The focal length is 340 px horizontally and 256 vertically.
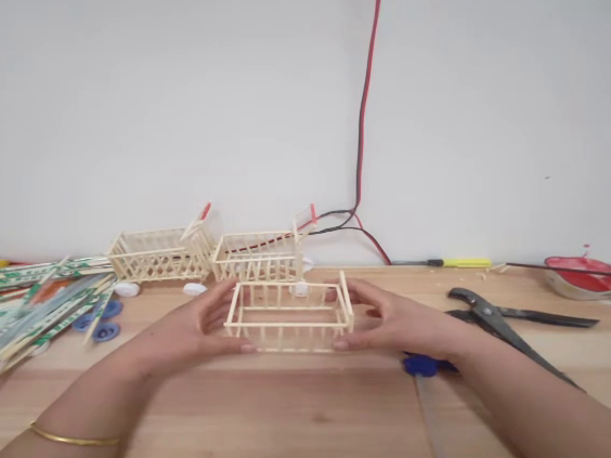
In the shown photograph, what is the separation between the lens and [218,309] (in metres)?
0.385

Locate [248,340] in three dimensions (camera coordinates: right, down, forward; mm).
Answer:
(-57, 147, 333)

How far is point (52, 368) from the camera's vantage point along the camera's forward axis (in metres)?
0.354

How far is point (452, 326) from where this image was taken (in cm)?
31.6

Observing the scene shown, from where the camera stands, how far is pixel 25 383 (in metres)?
0.333

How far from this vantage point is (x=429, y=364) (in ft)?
1.211

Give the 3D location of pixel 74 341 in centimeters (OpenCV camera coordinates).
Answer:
(-28.0, 18.1, 38.6)

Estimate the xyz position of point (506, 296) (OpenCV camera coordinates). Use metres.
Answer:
(0.277, 0.126, 0.503)

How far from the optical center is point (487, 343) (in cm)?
30.5

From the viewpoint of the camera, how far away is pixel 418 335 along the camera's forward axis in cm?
31.2

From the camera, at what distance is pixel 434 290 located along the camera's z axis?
511 millimetres

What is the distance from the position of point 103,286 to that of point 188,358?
24.3cm

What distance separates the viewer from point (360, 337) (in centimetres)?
32.2
